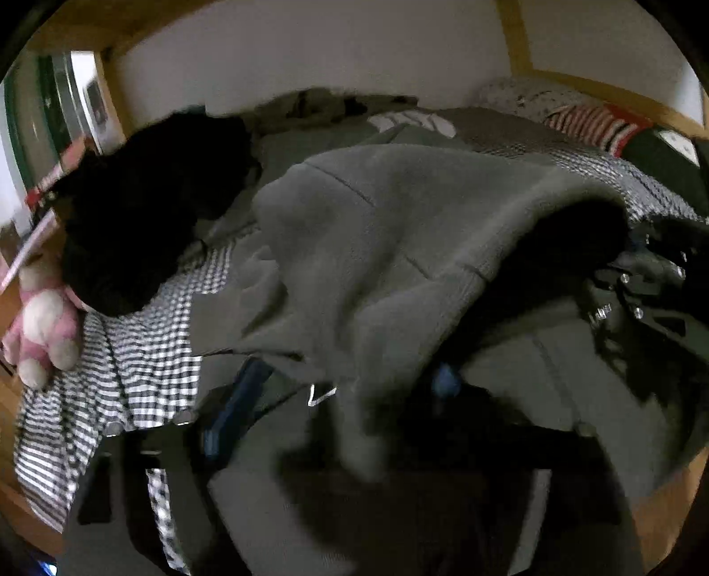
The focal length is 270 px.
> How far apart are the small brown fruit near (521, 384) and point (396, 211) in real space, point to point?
Can't see any small brown fruit
> What is the distance between the camera and the black garment near (145, 212)?
~0.310 meters
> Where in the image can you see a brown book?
No brown book visible
> At which pixel can you see the black-and-white checked sheet, and how far away, in m?
(145, 354), 0.254 meters
> Camera-wise, the large grey-green sweatshirt near (398, 230) or point (136, 306), which is closer?
The large grey-green sweatshirt near (398, 230)
